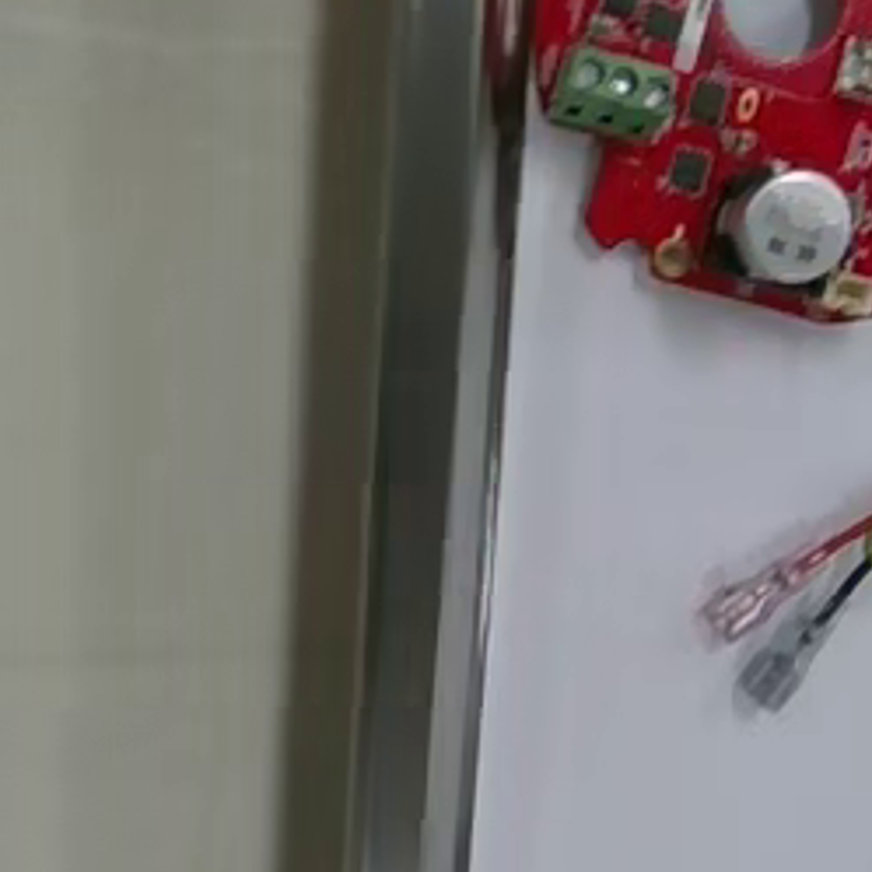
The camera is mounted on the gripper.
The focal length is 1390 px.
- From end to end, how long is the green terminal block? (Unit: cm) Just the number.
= 1.8
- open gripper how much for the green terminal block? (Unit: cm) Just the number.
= 1.2
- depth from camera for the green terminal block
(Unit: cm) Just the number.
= 20.5
